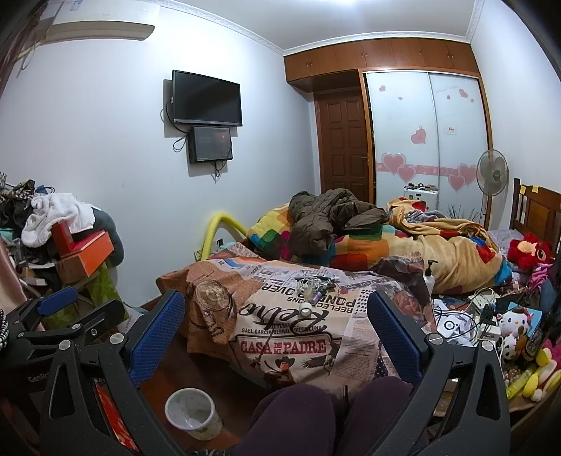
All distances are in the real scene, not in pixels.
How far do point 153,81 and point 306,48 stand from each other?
2139mm

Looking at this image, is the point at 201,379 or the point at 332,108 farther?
the point at 332,108

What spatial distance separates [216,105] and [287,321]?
5.434ft

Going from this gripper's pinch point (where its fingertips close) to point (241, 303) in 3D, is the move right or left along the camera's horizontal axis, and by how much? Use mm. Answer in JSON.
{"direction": "left", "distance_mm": 108}

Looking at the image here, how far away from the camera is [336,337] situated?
1.617ft

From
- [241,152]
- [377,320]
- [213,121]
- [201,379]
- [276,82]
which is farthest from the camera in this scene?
[276,82]

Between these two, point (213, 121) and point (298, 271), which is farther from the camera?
point (213, 121)

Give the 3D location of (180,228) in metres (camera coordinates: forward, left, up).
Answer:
(1.503, 0.698, 0.028)

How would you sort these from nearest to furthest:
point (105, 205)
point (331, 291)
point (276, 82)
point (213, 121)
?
1. point (331, 291)
2. point (105, 205)
3. point (213, 121)
4. point (276, 82)

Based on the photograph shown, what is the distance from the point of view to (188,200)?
154.2 centimetres

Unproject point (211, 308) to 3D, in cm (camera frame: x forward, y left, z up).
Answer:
(67.2, 21.0, -25.5)

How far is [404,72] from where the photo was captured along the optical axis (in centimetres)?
160.7

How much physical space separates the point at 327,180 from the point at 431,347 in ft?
11.082

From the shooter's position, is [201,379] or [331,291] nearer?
[331,291]

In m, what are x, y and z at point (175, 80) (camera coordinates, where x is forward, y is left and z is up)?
(1.142, 0.703, 1.085)

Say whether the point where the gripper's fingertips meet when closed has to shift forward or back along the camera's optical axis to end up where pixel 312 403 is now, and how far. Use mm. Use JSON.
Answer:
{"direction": "forward", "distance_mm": 164}

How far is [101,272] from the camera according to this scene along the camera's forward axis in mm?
672

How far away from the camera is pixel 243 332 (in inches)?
23.44

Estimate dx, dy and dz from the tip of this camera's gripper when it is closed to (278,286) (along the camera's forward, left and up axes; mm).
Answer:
(623, -15, -157)

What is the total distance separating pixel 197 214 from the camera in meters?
1.629

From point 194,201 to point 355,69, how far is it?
234.0 centimetres

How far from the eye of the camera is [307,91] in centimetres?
282.8

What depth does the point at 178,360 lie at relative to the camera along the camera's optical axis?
917mm

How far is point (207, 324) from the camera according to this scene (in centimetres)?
64.7

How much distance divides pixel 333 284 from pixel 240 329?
1.109 feet

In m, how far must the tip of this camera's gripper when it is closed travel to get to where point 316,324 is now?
0.478

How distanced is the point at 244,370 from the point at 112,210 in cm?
116.7
